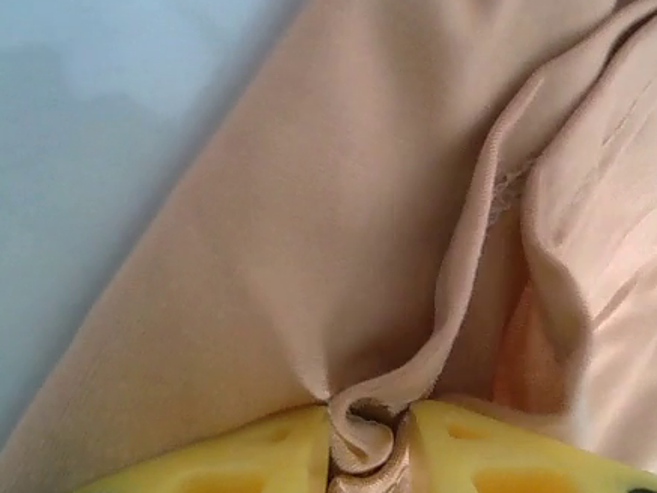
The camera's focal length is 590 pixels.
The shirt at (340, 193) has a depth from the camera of 8.2cm.
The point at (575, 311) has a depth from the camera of 9.8cm.
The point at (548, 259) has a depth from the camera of 9.8cm.
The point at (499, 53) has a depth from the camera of 8.7cm.
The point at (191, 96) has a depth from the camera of 6.3cm.
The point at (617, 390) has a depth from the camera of 15.5cm.
